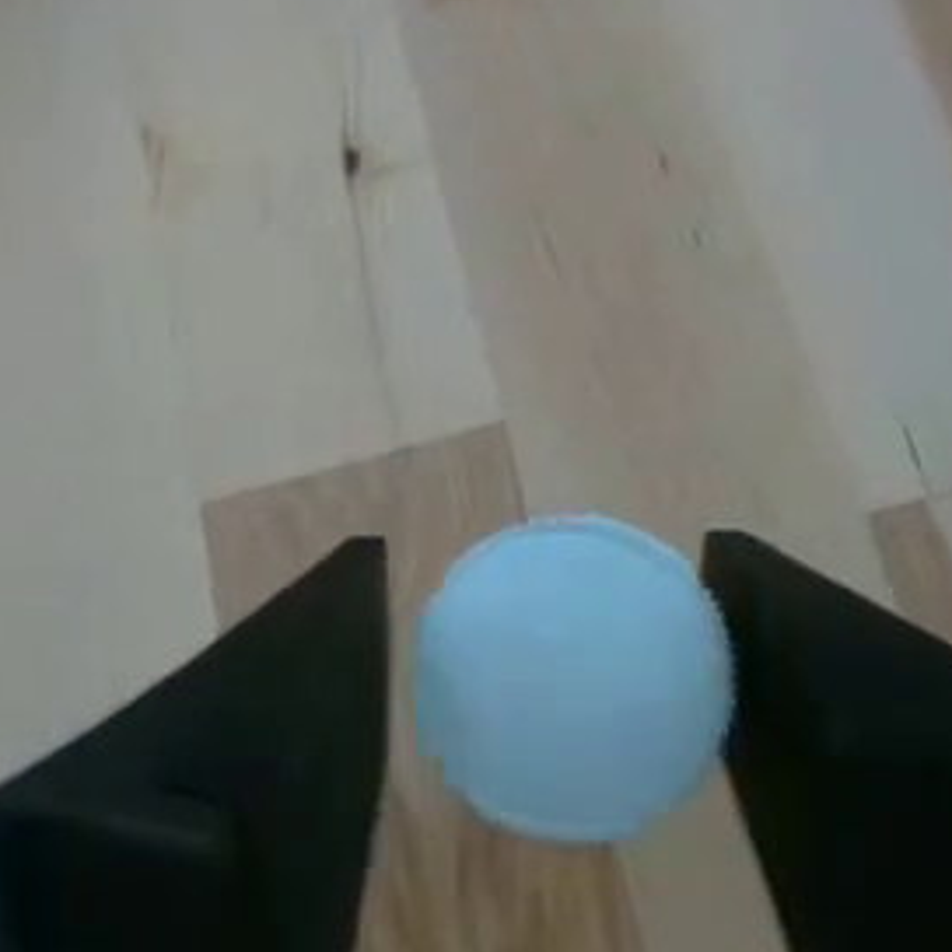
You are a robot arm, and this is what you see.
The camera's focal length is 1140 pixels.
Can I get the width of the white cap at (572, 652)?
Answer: ~2.5 cm
